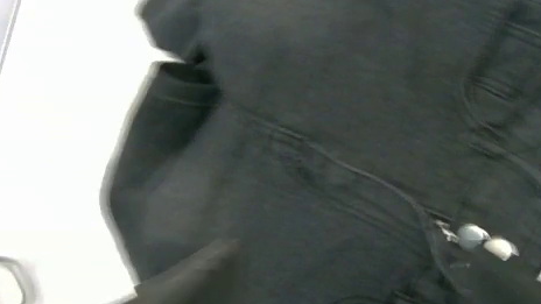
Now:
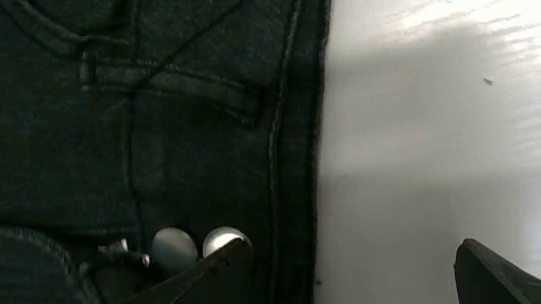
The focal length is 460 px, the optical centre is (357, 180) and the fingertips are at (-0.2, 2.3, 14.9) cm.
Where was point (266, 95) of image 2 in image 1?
out of view
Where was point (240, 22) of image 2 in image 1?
out of view
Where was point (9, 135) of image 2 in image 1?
[418, 150]
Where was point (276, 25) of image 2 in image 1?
out of view
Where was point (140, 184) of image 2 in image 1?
[469, 199]
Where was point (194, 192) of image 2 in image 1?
[496, 215]
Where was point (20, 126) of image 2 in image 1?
[426, 148]
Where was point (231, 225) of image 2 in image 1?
[506, 237]
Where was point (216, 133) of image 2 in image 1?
[523, 193]
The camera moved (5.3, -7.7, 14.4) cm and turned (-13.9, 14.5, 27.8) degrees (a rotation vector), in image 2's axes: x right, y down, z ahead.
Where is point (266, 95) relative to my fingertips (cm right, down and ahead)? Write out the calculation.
In image 1: out of view, so can't triangulate
Depth by eye ~ 14.6 cm
Right of the camera = (x - centre x) * depth / focal length = (266 - 357) * 14.6 / 460 = -2.9 cm
Down from the camera = (y - centre y) * depth / focal length = (95 - 180) * 14.6 / 460 = -2.7 cm
From the fingertips = (right, down, depth) - fingertips = (-2.9, -2.7, 14.6) - (-0.2, 2.3, 14.9) = (-2.7, -5.0, -0.3) cm
Would closing now pinch that exact spot? no
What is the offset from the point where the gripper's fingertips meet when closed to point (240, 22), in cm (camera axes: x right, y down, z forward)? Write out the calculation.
In image 1: out of view, so can't triangulate
Depth by eye ~ 14.1 cm
Right of the camera = (x - centre x) * depth / focal length = (240 - 357) * 14.1 / 460 = -3.6 cm
Down from the camera = (y - centre y) * depth / focal length = (22 - 180) * 14.1 / 460 = -4.8 cm
From the fingertips = (right, down, depth) - fingertips = (-3.6, -4.8, 14.1) - (-0.2, 2.3, 14.9) = (-3.4, -7.1, -0.8) cm
Would closing now pinch that exact spot? no
